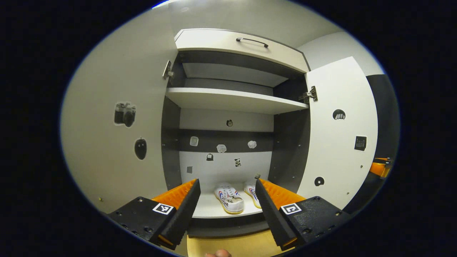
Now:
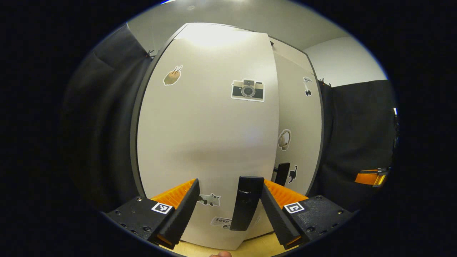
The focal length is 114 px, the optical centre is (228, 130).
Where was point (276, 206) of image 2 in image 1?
on the gripper
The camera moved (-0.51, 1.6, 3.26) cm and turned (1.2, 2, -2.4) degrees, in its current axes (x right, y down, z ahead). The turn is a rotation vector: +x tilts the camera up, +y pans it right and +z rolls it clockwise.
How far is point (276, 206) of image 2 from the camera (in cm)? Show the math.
In image 1: it moves with the camera, so can't triangulate
Depth by eye ≈ 7.3 cm
